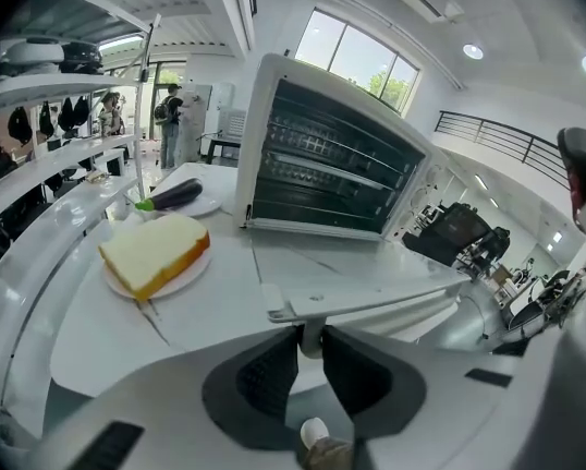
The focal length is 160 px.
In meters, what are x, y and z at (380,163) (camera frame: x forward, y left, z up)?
(0.289, -0.173, 0.148)

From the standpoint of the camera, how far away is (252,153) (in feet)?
0.687

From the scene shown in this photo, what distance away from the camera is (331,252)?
0.310 metres

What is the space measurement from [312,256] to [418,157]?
31.0 centimetres

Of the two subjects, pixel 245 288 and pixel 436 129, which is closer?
pixel 245 288

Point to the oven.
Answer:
[336, 159]

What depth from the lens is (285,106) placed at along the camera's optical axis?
0.203 m

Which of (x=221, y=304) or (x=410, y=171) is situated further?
(x=410, y=171)

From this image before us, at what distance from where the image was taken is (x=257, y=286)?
209 mm

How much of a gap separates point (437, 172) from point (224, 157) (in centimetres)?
432.2

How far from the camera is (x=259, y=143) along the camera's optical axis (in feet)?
0.676

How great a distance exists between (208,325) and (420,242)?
1.599 metres

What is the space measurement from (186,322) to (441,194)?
311.83 inches

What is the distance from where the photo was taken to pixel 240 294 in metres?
0.191

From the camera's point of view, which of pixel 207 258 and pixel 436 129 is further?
pixel 436 129

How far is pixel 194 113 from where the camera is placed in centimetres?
301.7

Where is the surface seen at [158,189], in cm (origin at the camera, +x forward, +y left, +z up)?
(34.7, 33.7, 11.7)

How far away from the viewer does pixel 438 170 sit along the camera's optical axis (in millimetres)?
278
